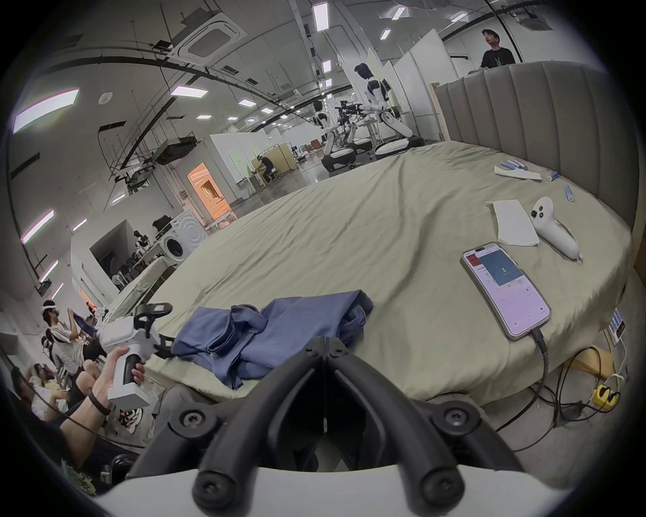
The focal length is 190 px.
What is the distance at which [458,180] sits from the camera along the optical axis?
1.375ft

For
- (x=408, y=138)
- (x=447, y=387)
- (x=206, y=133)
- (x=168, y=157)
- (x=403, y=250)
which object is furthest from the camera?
(x=206, y=133)

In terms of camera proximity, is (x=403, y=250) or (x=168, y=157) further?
(x=168, y=157)

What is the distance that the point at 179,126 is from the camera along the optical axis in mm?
5263

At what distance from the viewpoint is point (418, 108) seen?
8.789 feet

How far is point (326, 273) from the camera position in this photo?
0.35 metres

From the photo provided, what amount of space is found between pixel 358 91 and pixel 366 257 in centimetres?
643.7

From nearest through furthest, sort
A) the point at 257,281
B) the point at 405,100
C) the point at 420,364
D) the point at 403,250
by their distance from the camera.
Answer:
the point at 420,364
the point at 403,250
the point at 257,281
the point at 405,100

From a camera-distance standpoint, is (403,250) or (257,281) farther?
(257,281)

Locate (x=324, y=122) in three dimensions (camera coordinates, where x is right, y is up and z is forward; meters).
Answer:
(0.028, 2.709, 3.193)

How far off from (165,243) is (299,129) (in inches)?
276.04

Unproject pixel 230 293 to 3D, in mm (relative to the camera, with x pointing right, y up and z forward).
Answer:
(-233, -88, 447)

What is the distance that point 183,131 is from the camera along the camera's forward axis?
5448 mm

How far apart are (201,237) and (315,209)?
2914 millimetres

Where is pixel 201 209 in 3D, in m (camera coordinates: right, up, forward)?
(-5.273, 2.155, 7.108)

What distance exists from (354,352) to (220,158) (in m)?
8.13

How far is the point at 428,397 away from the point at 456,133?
120.0cm

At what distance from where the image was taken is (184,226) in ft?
8.17

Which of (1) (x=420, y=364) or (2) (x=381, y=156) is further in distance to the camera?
(2) (x=381, y=156)

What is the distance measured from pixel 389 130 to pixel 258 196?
15.265 ft

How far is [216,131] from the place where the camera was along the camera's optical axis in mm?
6295

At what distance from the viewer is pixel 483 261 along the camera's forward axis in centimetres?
20.6

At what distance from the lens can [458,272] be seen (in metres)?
0.22
